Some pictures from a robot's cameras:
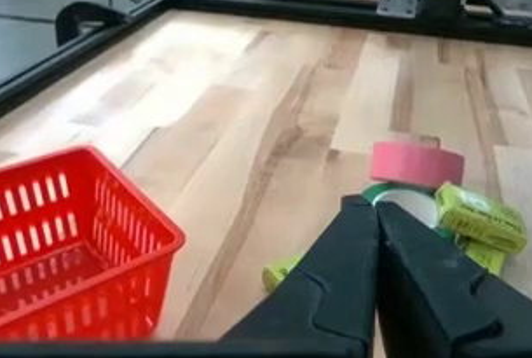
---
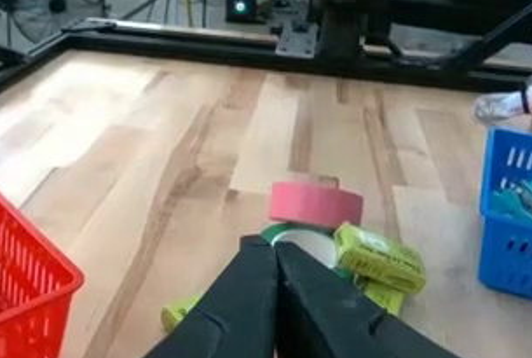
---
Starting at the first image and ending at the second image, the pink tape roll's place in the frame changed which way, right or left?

left

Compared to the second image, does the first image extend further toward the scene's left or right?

left

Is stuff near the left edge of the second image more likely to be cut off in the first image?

no

